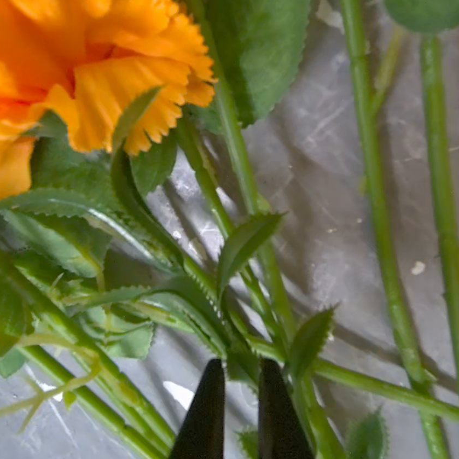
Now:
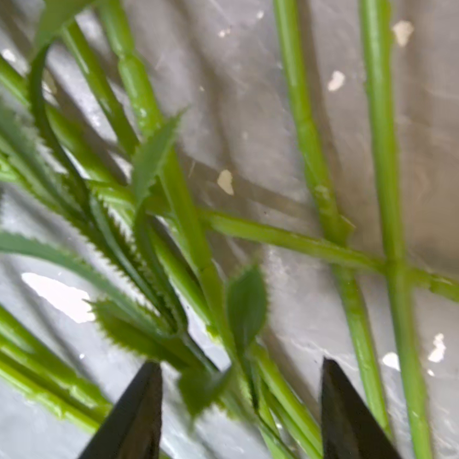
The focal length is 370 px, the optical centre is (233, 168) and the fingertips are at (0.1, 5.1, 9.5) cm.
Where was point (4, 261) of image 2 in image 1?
[152, 370]
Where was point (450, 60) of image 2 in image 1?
out of view
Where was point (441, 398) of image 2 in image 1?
out of view
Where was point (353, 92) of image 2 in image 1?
[432, 277]
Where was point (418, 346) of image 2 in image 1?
out of view
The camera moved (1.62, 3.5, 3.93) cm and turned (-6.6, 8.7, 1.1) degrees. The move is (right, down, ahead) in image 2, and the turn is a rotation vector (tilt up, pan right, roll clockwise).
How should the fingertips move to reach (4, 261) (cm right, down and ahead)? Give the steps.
In image 1: (152, 370)
Lens distortion: small
Corrected for the turn = (152, 370) rotated by (6.6, -8.7, -1.1) degrees = (100, 327)
Shift in x = 100 - 4 = 96 px
Pixels from centre = 100 - 233 = -133 px
Depth = (focal length * move right - pixels from centre * move ahead) / shift = (370 * 1.62 - (-133) * 3.93) / 96 = (599.4 - (-522.69)) / 96 = 1122.09 / 96 = 11.7 cm
Right of the camera ~ -7.3 cm
Down from the camera ~ 2.8 cm
From the fingertips = (right, down, depth) - fingertips = (-7.3, 2.8, 11.7) - (0.1, 5.1, 9.5) = (-7.4, -2.3, 2.2) cm
Between the fingers? no
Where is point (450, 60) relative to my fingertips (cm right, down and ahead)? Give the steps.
In image 1: out of view, so can't triangulate
Estimated depth ~ 8.8 cm
Right of the camera ~ 5.1 cm
Down from the camera ~ -2.4 cm
From the fingertips = (right, down, depth) - fingertips = (5.1, -2.4, 8.8) - (0.1, 5.1, 9.5) = (5.0, -7.5, -0.7) cm
Between the fingers? no
